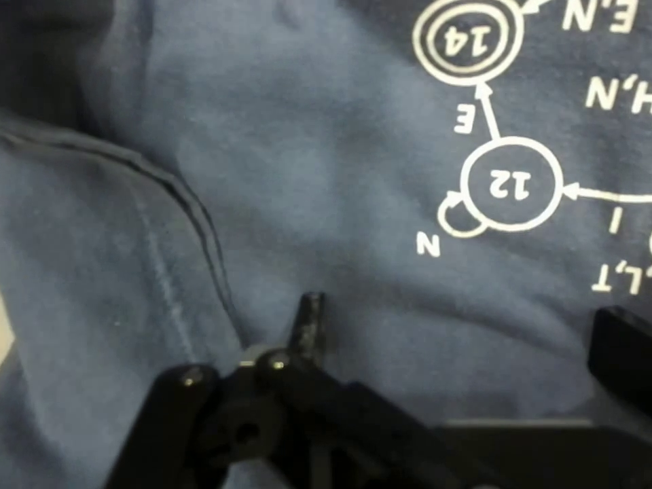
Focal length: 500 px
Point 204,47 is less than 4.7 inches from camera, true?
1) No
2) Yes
1)
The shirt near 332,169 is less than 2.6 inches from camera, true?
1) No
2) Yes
1)
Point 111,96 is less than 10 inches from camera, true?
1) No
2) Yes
2)
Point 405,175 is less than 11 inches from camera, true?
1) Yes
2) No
1)
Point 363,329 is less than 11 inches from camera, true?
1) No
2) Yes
2)
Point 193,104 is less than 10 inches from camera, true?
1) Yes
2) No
1)
